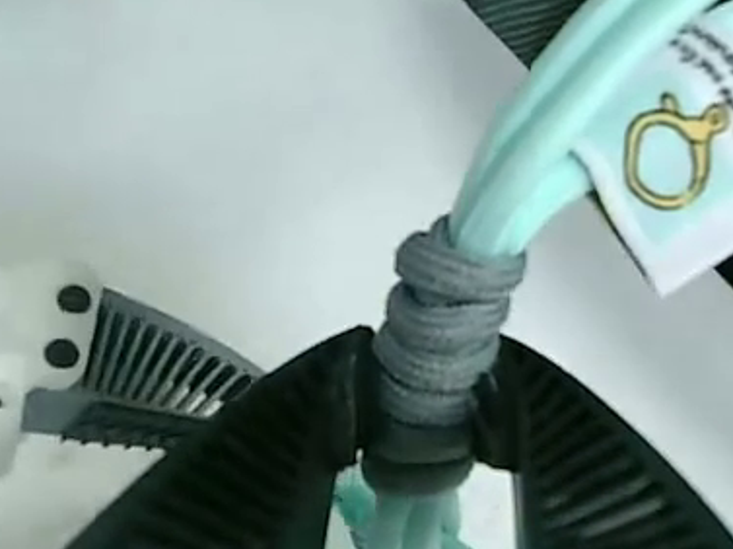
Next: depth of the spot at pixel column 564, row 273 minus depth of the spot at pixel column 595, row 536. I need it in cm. 42 cm
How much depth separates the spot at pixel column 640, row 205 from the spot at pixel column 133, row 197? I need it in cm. 36 cm
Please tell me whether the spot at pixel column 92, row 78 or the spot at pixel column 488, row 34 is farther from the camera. the spot at pixel column 488, row 34
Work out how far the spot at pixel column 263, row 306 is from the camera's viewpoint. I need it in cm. 46 cm
